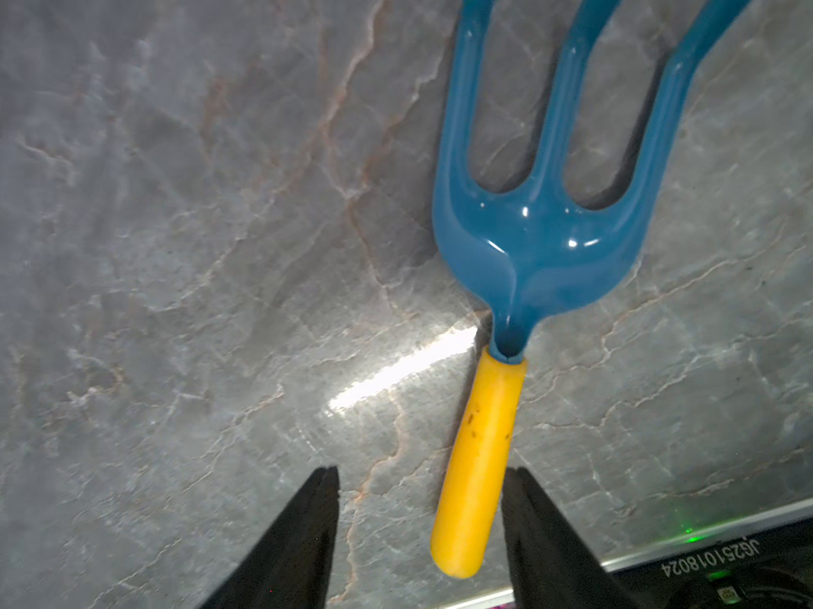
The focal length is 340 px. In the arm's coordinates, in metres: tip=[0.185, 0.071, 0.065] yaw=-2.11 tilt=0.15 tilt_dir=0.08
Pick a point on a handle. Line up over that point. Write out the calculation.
Handle: pixel (481, 463)
Going straight down, the gripper lands at: (430, 377)
Gap right in the picture: about 0.021 m
Gap up in the picture: about -0.020 m
Picture right, in the arm's axes = (cos(yaw), sin(yaw)) = (cos(-2.11), sin(-2.11)) = (-0.513, -0.858)
Picture up, in the arm's axes = (-sin(yaw), cos(yaw)) = (0.858, -0.513)
Move = gap right * picture right + gap up * picture up = 0.021 * (-0.513, -0.858) + (-0.020) * (0.858, -0.513) = (-0.028, -0.008) m
New position = tip + move = (0.185, 0.071) + (-0.028, -0.008) = (0.157, 0.063) m
Distance to move = sqrt((-0.028)^2 + (-0.008)^2) = 0.029 m
Lined up to begin with (within 0.02 m)? 0.029 >= 0.02, so no
